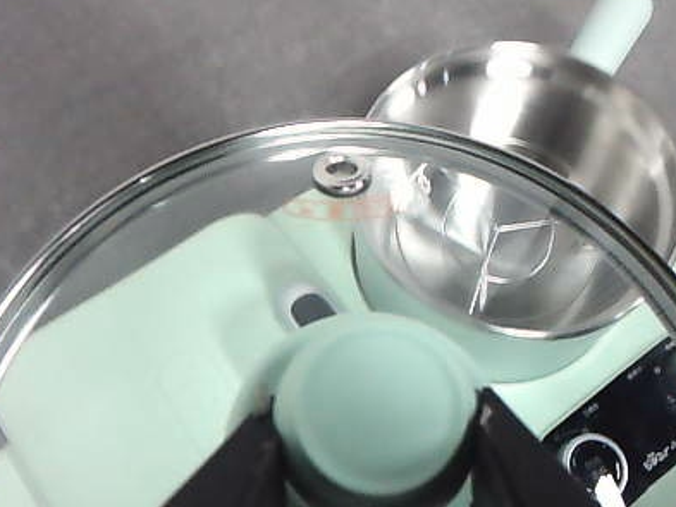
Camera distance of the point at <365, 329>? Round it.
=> From the viewpoint of this photo, the point at <365, 329> is 11 centimetres away.
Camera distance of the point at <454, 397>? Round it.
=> From the viewpoint of this photo, the point at <454, 397> is 11 centimetres away.
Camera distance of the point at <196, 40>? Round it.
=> From the viewpoint of this photo, the point at <196, 40> is 57 centimetres away.
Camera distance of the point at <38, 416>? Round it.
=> From the viewpoint of this photo, the point at <38, 416> is 37 centimetres away.
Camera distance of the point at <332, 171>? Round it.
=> From the viewpoint of this photo, the point at <332, 171> is 18 centimetres away.
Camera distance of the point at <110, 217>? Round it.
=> From the viewpoint of this photo, the point at <110, 217> is 17 centimetres away.
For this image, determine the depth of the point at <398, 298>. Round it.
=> The estimated depth of the point at <398, 298> from the camera is 35 centimetres.
